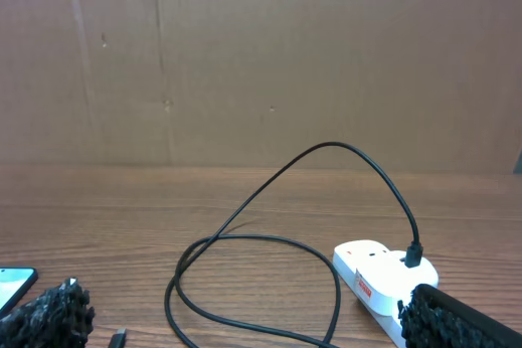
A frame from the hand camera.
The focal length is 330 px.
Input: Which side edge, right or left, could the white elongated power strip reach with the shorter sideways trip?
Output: right
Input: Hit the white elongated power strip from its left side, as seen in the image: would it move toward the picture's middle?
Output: no
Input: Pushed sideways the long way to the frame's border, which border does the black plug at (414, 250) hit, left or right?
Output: left
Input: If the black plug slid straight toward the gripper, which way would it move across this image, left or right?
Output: left
